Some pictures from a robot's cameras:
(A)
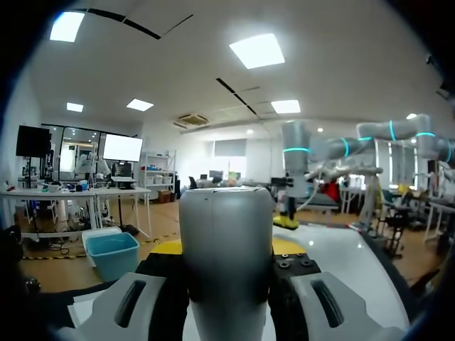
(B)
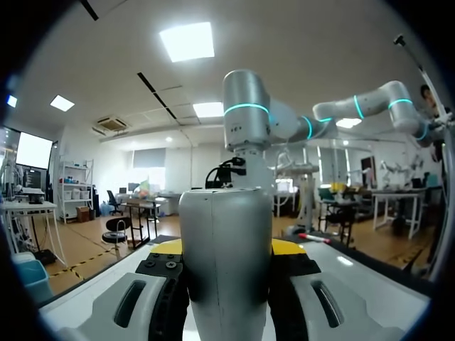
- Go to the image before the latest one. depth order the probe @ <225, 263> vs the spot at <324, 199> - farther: the spot at <324, 199>
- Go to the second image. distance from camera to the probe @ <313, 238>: 0.45 metres
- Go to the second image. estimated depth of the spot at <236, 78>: 0.28 metres
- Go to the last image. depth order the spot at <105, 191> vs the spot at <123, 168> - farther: the spot at <123, 168>
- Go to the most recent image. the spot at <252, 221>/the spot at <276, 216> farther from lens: the spot at <276, 216>
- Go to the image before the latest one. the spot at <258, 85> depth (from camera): 2.38 metres
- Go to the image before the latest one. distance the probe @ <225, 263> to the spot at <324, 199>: 2.15 metres
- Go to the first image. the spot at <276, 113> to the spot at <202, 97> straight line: 1.92 metres
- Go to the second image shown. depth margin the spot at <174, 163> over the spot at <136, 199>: 2.95 metres
